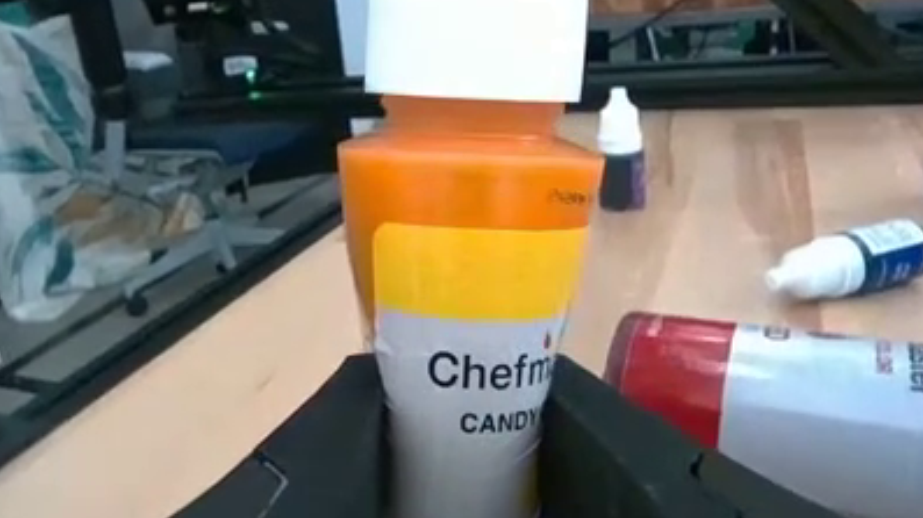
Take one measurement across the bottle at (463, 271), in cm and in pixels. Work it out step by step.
True span ≈ 2.7 cm
Edges: (354, 271), (577, 271)
Span in pixels = 577 - 354 = 223 px
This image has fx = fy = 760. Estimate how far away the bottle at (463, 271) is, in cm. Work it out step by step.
Depth = focal length · true span / span in pixels = 760 · 2.7 / 223 = 9.2 cm
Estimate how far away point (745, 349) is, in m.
0.14
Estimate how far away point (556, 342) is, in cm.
9.4
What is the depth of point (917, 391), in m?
0.12
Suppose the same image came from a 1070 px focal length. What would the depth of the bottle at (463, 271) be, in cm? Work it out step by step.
Depth = focal length · true span / span in pixels = 1070 · 2.7 / 223 = 13.0 cm
